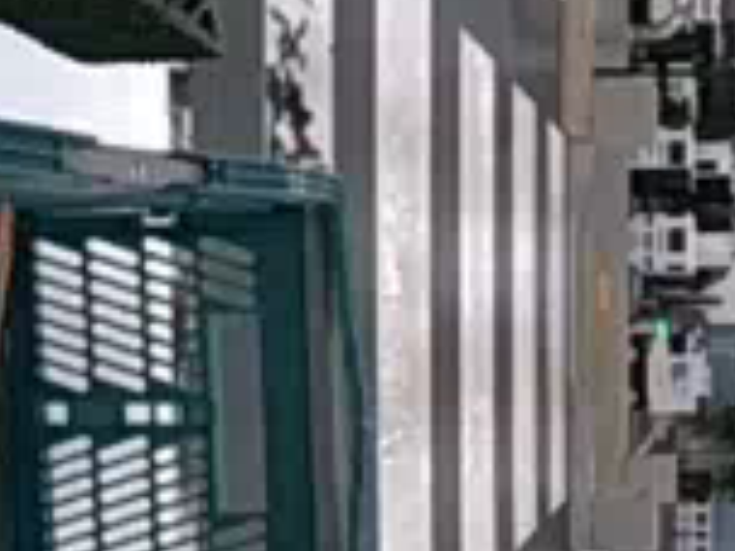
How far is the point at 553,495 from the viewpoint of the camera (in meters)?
5.927

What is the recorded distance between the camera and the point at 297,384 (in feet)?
1.526

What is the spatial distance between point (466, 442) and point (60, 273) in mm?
3700

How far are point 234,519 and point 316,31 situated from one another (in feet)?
8.012

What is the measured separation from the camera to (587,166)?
22.330 feet

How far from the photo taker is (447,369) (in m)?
3.887

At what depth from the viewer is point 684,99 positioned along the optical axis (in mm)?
8873

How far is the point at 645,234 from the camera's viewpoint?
898.2cm

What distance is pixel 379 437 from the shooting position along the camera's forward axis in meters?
3.202

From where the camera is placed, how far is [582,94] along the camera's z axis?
6.406 metres

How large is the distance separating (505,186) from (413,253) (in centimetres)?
143.5

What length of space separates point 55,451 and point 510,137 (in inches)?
179.73

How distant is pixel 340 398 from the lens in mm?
461

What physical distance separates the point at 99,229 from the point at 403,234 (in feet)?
9.692

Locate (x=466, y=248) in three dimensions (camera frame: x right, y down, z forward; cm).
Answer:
(39.6, -10.3, 416.1)

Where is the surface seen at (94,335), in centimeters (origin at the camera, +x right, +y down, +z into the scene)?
(-11.6, 2.8, 50.2)

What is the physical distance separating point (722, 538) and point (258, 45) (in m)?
12.492

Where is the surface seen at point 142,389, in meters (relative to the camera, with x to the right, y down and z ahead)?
(-0.097, 0.052, 0.501)
